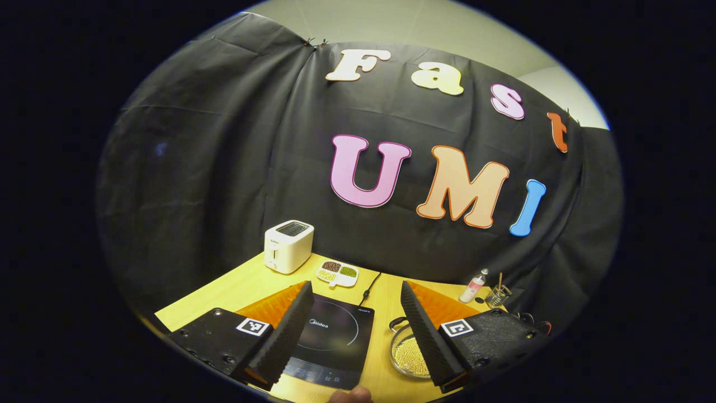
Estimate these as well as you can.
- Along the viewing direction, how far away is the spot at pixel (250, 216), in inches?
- Roughly 28.6 inches
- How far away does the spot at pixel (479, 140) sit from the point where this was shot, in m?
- Roughly 0.539 meters
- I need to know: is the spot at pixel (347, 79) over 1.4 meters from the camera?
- Nope
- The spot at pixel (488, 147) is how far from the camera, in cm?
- Roughly 53.4 centimeters
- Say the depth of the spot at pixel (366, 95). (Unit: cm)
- Roughly 62.5 centimeters
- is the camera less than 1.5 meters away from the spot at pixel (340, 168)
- Yep
